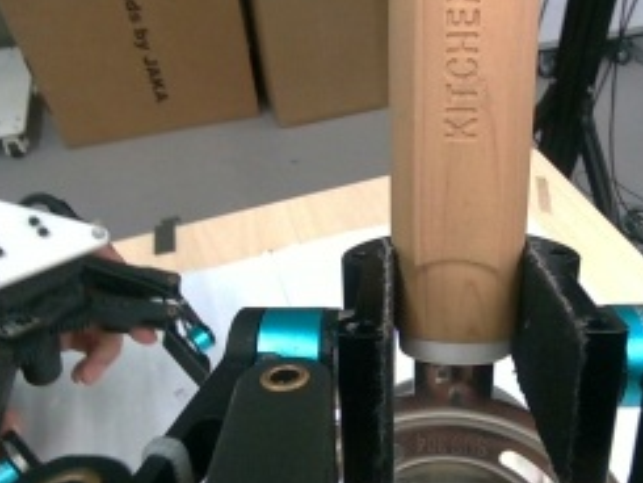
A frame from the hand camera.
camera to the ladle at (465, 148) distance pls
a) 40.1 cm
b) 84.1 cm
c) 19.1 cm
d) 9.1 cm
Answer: d)
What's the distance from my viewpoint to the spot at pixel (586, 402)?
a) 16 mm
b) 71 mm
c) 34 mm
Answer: b)
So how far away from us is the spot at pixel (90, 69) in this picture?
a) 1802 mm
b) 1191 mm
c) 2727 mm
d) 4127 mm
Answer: a)
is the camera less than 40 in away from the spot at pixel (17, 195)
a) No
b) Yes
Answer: a)
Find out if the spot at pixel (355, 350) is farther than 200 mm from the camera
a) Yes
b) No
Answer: b)
